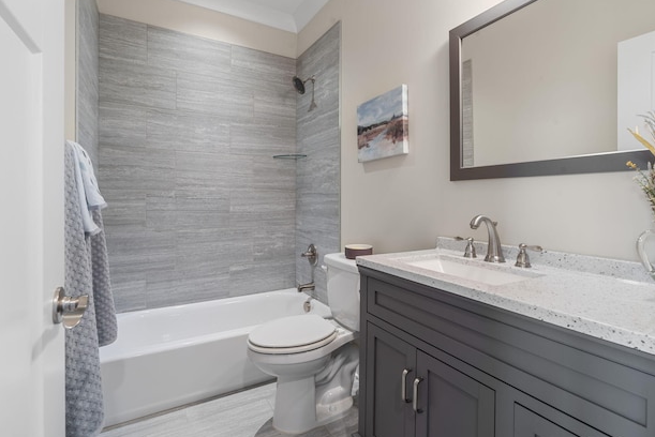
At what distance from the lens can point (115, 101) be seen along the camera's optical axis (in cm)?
225

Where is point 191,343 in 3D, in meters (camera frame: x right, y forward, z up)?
(-0.79, 1.87, -0.73)

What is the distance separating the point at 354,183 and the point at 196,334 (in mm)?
1651

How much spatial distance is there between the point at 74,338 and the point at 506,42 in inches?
77.0

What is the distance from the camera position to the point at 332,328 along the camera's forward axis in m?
1.73

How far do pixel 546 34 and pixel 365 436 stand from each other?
1.69 m

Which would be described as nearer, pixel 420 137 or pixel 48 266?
pixel 48 266

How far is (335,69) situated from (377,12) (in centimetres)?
51

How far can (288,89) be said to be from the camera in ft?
9.56

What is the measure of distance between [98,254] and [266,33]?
227 centimetres

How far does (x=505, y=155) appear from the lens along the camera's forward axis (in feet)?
4.27

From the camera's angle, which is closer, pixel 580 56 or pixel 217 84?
pixel 580 56

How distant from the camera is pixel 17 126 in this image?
50 centimetres

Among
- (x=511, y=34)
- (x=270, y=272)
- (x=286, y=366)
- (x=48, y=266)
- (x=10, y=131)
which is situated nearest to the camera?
(x=10, y=131)

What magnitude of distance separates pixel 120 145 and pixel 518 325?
2.57 meters

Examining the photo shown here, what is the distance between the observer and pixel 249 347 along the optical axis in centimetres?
159

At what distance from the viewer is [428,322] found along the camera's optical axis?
1017 mm

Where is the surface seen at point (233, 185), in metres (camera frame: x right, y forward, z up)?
(-0.79, 2.68, 0.27)

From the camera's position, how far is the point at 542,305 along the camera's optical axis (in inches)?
28.1

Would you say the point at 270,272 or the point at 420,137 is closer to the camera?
the point at 420,137

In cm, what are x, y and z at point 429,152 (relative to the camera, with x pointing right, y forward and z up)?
(51, 163, 33)

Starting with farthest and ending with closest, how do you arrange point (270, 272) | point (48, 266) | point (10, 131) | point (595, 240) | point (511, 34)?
1. point (270, 272)
2. point (511, 34)
3. point (595, 240)
4. point (48, 266)
5. point (10, 131)

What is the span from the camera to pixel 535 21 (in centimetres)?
120
